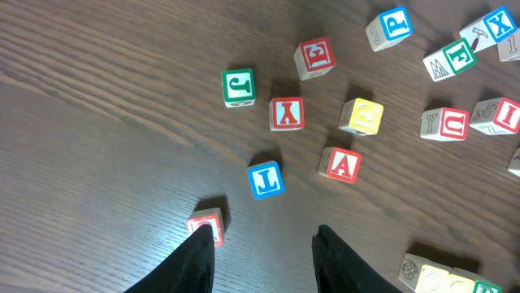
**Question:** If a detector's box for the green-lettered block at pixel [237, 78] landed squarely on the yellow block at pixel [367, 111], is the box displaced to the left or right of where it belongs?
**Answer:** right

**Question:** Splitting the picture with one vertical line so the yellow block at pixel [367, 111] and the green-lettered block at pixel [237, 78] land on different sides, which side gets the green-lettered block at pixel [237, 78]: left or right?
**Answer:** left

